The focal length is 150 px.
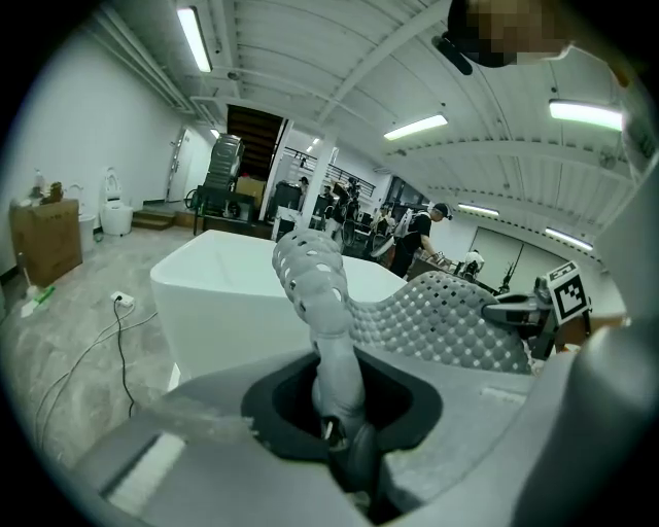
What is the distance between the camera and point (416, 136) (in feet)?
6.641

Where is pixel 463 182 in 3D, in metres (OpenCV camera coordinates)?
(2.971, -1.926, 2.648)

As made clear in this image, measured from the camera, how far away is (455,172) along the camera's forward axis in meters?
2.466

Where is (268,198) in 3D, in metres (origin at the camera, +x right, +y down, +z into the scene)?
(-1.362, -1.460, 2.978)

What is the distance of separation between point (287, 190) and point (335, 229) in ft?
4.471

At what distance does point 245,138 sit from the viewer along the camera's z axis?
108.01 inches

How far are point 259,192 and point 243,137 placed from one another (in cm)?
177.3

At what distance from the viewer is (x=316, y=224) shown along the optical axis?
10.425 feet

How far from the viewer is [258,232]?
2.833 meters

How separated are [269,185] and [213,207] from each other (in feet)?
3.931

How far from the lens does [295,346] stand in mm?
560

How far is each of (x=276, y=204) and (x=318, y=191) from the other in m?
0.910

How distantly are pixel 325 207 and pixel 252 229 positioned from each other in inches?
63.15

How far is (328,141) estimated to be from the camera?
261.3cm

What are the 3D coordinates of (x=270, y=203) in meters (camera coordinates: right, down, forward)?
(-1.363, -1.395, 3.108)

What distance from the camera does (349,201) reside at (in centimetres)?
240.8

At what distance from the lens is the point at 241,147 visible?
8.056 ft
